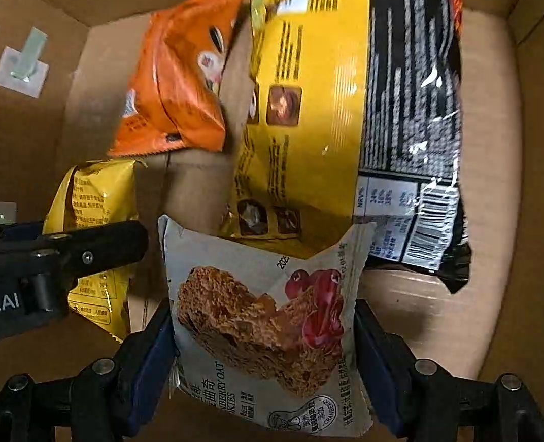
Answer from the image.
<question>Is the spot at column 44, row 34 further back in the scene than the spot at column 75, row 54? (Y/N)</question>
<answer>N</answer>
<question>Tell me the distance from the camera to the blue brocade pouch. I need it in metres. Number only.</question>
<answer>blue brocade pouch not visible</answer>
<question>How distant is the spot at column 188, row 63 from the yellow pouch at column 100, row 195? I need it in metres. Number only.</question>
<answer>0.107</answer>
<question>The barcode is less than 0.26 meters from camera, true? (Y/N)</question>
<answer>Y</answer>
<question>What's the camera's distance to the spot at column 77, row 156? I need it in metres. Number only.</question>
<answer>0.252</answer>
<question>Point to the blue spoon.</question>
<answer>not visible</answer>
